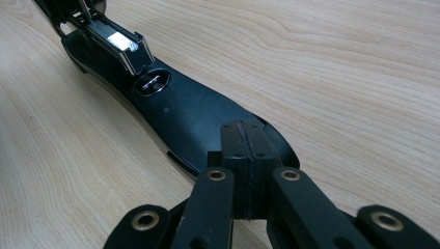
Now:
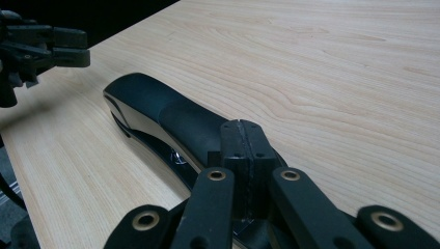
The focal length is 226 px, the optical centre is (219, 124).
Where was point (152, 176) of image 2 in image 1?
[109, 116]
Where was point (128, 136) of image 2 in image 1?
[84, 72]
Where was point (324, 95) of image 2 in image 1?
[328, 22]
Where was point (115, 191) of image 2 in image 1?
[62, 134]
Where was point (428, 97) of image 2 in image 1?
out of view
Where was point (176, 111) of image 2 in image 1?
moved
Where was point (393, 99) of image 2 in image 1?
[416, 24]
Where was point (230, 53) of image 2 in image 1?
out of view
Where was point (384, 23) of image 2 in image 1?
out of view
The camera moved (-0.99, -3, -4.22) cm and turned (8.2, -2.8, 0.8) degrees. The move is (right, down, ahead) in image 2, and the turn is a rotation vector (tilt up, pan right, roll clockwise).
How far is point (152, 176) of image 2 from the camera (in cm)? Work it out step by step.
Match in image 1: (109, 116)
Lens distortion: small
Corrected for the turn = (109, 116) rotated by (-8.2, 2.8, -0.8) degrees = (122, 150)
Disparity in x = 122 − 152 = -30 px
Pixels from centre = 122 − 219 = -97 px
Depth = (focal length × move right − pixels from centre × move ahead) ÷ disparity = (226 × (-0.99) − (-97) × (-4.22)) ÷ (-30) = (-223.74 − 409.34) ÷ (-30) = -633.08 ÷ (-30) = 21.1 cm
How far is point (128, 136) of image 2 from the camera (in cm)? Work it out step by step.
Match in image 1: (84, 72)
Lens distortion: small
Corrected for the turn = (84, 72) rotated by (-8.2, 2.8, -0.8) degrees = (101, 108)
Disparity in y = 108 − 136 = -28 px
Pixels from centre = 108 − 124 = -16 px
Depth = (focal length × move down − pixels from centre × move ahead) ÷ disparity = (226 × (-3) − (-16) × (-4.22)) ÷ (-28) = (-678 − 67.52) ÷ (-28) = -745.52 ÷ (-28) = 26.6 cm
